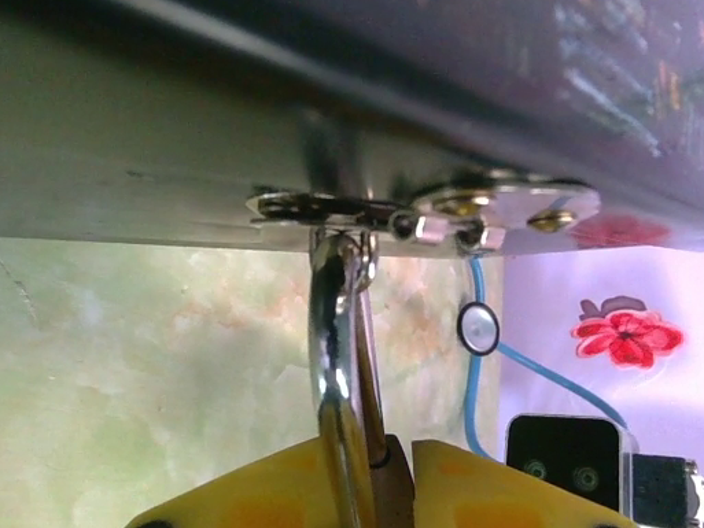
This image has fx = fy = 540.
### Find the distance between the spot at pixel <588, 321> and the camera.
64.5 cm

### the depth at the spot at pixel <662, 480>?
17.4 cm

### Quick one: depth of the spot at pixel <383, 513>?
7.1 cm

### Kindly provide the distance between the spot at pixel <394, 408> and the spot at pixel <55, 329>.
22.0 cm

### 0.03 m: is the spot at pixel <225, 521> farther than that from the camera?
Yes

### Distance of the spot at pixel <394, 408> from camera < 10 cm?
No

